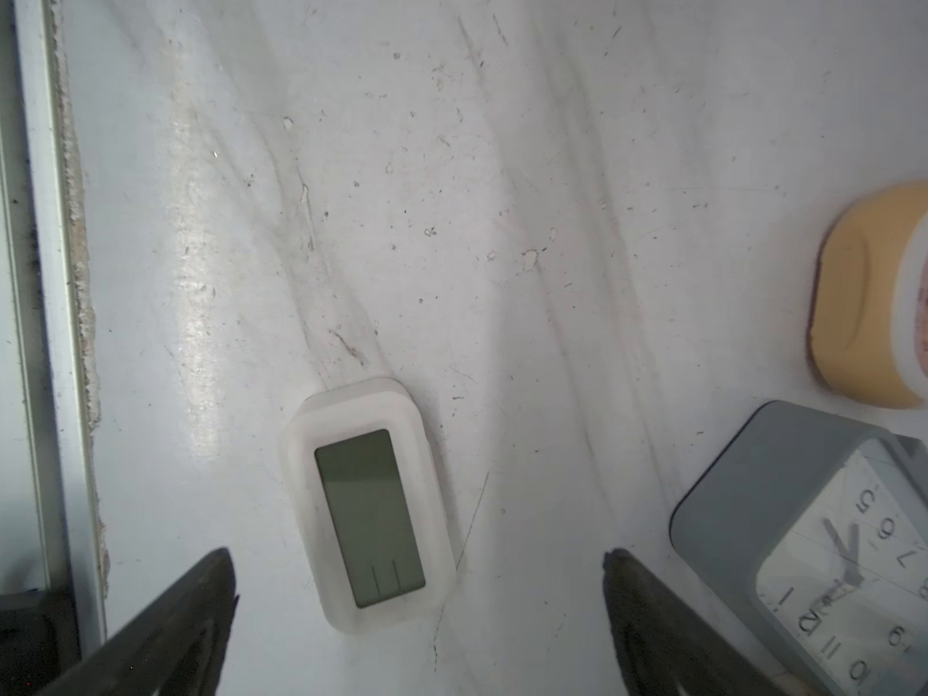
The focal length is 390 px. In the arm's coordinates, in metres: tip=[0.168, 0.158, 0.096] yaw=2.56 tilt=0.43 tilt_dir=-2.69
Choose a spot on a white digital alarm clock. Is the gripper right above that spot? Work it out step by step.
White digital alarm clock: pixel (368, 511)
Where the gripper would land: (390, 479)
Gap right in the image ≈ -0.008 m
Gap up in the image ≈ -0.011 m
Image right, in the arm's axes = (cos(yaw), sin(yaw)) = (cos(2.56), sin(2.56)) = (-0.836, 0.549)
Image up, in the arm's axes = (-sin(yaw), cos(yaw)) = (-0.549, -0.836)
Move = gap right × image right + gap up × image up = -0.008 × (-0.836, 0.549) + (-0.011) × (-0.549, -0.836) = (0.013, 0.005) m
Goal = tip + move = (0.168, 0.158) + (0.013, 0.005) = (0.181, 0.163) m
Distance to move = √(0.013² + 0.005²) = 0.014 m
Lined up (within 0.02 m)? 0.014 < 0.02, so yes
